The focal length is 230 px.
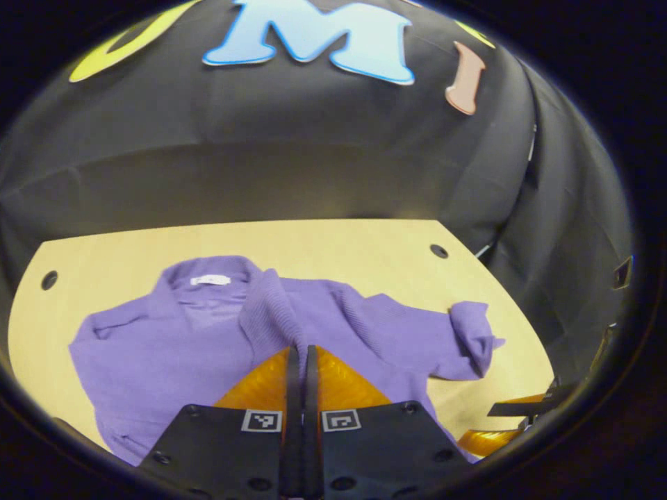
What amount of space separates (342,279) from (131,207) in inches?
17.37

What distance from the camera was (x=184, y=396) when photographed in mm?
139

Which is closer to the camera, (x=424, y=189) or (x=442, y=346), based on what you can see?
(x=442, y=346)

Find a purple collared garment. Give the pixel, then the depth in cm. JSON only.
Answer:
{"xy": [149, 347], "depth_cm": 16.8}

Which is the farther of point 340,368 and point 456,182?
point 456,182

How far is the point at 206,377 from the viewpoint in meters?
0.167

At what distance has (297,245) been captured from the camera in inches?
16.18

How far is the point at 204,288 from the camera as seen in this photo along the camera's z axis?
26.9 cm

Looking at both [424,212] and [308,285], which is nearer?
[308,285]

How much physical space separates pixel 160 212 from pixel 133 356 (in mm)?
320

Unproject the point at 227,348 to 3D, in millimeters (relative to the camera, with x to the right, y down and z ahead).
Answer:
(-114, 125, 203)

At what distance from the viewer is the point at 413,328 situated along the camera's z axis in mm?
295

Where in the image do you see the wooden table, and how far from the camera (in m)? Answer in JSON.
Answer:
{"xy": [344, 250], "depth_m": 0.428}

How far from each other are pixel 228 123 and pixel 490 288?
64.5 cm

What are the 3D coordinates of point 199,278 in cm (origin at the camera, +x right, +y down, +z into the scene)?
(-19.4, 4.7, 27.7)

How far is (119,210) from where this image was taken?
0.932 feet

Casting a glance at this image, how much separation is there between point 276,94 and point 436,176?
0.429 metres

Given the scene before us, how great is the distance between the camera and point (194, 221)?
384 millimetres

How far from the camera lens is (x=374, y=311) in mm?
304
